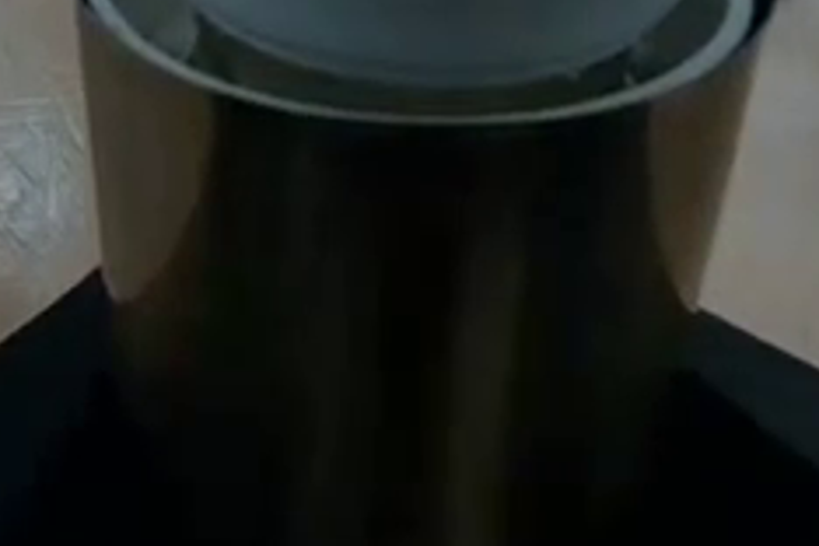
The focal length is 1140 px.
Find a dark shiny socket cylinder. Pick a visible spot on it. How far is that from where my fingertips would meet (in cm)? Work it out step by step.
Where the fingertips would meet: at (366, 313), depth ≈ 11.0 cm
Dark shiny socket cylinder: at (404, 257), depth ≈ 6.1 cm
Forward = object depth - fingertip depth = 6.1 - 11.0 = -4.9 cm
Right of the fingertips ≈ -0.3 cm
Down from the fingertips ≈ -1.2 cm
Distance = √(forward² + right² + down²) = √((-4.9)² + (-0.3)² + (-1.2)²) = 5.1 cm
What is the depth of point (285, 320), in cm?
6.4
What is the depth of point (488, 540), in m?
0.071
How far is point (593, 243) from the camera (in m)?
0.062
